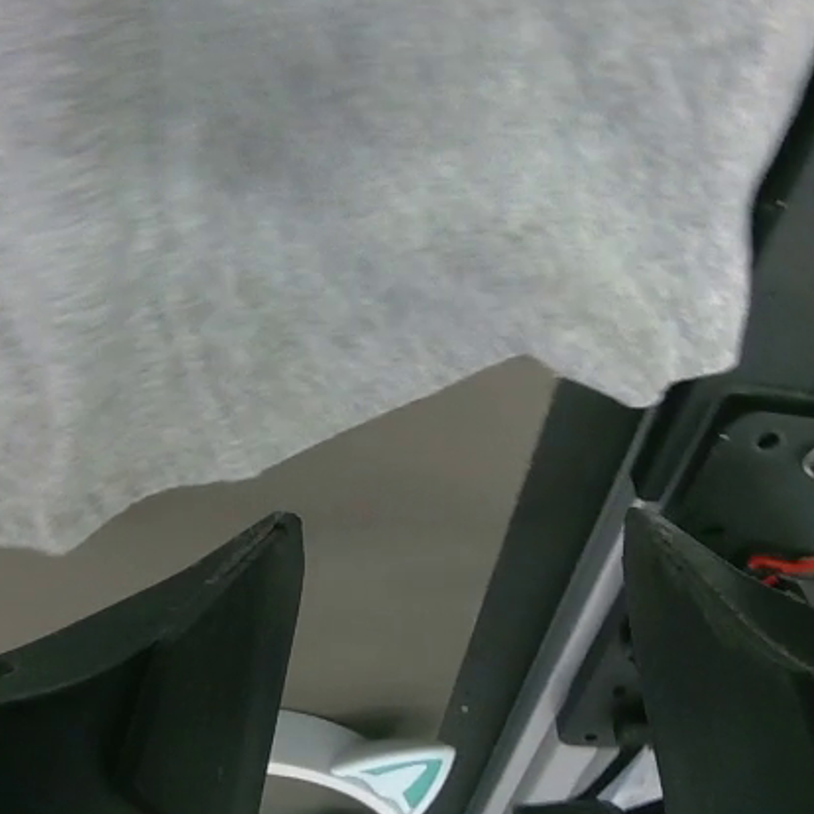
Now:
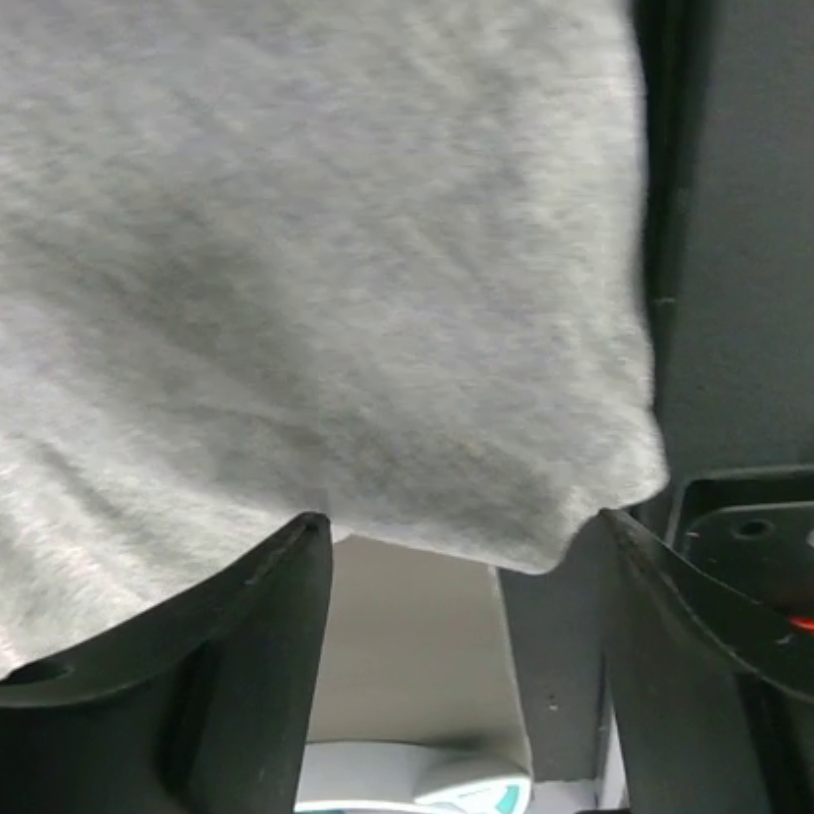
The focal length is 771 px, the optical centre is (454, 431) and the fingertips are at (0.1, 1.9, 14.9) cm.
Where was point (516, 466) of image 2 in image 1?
[636, 318]
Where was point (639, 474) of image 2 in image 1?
[726, 344]
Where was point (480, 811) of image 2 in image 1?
[388, 795]
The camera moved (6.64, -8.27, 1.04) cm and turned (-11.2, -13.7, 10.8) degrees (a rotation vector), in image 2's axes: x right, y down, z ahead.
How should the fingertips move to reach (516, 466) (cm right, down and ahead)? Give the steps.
Match in image 1: (636, 318)
Lens distortion: small
With the camera's turn undone = (636, 318) rotated by (11.2, 13.7, -10.8) degrees = (818, 82)
Parallax in y = 82 - 466 = -384 px
Pixels from centre = 82 - 431 = -349 px
Depth = (focal length · move down - pixels from centre · move ahead) / parallax = (771 · (-8.27) - (-349) · 1.04) / (-384) = (-6376.17 - (-362.96)) / (-384) = -6013.21 / (-384) = 15.7 cm
Right of the camera = (x - centre x) · depth / focal length = (516 - 454) · 15.7 / 771 = 1.3 cm
Down from the camera = (y - centre y) · depth / focal length = (466 - 431) · 15.7 / 771 = 0.7 cm
From the fingertips = (right, down, depth) - fingertips = (1.3, 0.7, 15.7) - (0.1, 1.9, 14.9) = (1.2, -1.2, 0.8) cm
If I closed now, would that point be between the fingertips? maybe
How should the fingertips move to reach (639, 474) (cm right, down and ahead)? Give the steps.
Match in image 1: (726, 344)
Lens distortion: small
With the camera's turn undone = (726, 344) rotated by (11.2, 13.7, -10.8) degrees = (937, 85)
Parallax in y = 85 - 474 = -389 px
Pixels from centre = 85 - 431 = -346 px
Depth = (focal length · move down - pixels from centre · move ahead) / parallax = (771 · (-8.27) - (-346) · 1.04) / (-389) = (-6376.17 - (-359.84)) / (-389) = -6016.33 / (-389) = 15.5 cm
Right of the camera = (x - centre x) · depth / focal length = (639 - 454) · 15.5 / 771 = 3.7 cm
Down from the camera = (y - centre y) · depth / focal length = (474 - 431) · 15.5 / 771 = 0.9 cm
From the fingertips = (right, down, depth) - fingertips = (3.7, 0.9, 15.5) - (0.1, 1.9, 14.9) = (3.6, -1.0, 0.6) cm
If I closed now, would that point be between the fingertips? maybe
